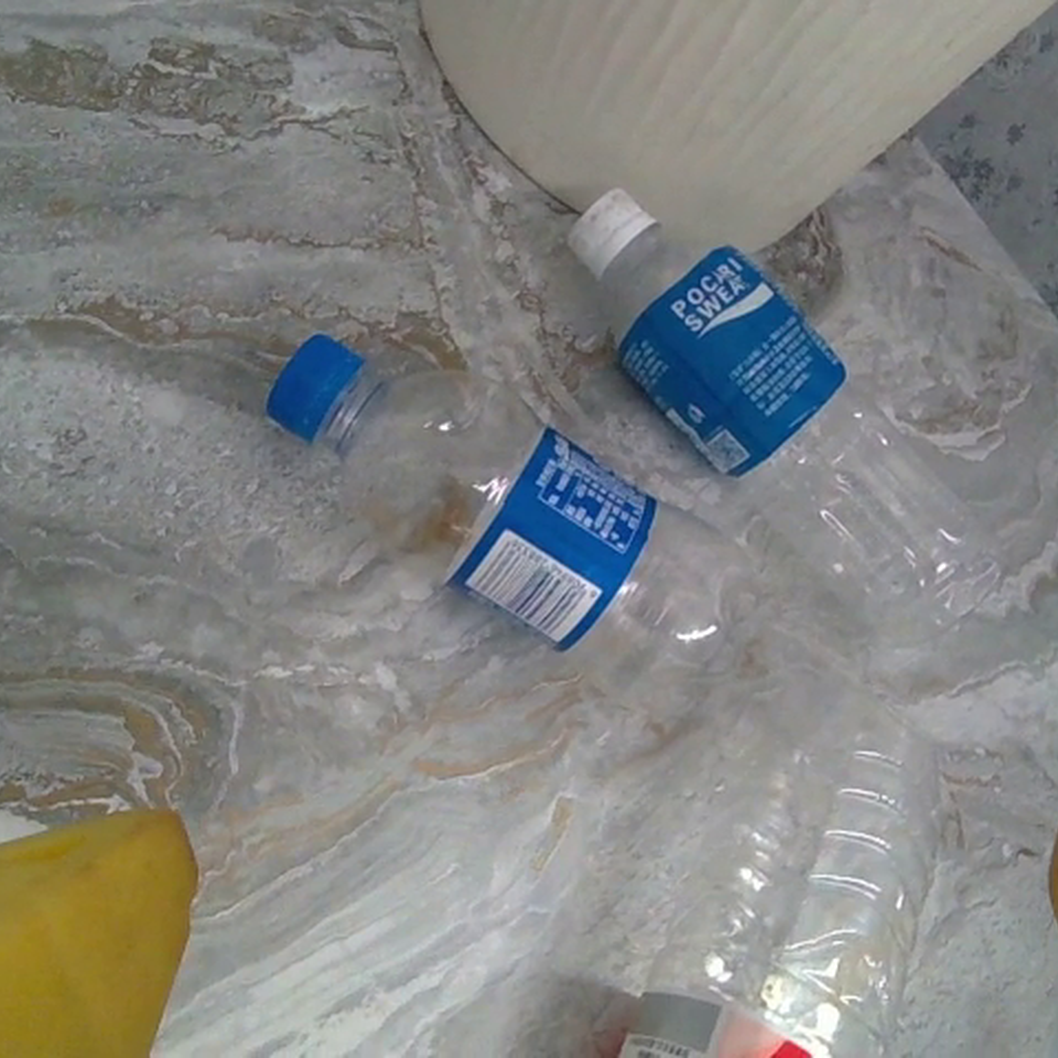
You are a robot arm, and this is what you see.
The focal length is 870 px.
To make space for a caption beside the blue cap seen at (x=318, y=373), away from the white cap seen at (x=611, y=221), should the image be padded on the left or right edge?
left

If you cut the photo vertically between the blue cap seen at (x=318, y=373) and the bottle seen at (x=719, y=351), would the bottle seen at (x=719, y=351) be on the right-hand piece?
yes

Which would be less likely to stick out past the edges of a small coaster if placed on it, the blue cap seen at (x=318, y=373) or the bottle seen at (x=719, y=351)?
the blue cap

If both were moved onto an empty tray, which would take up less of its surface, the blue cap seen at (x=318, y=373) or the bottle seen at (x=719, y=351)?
the blue cap

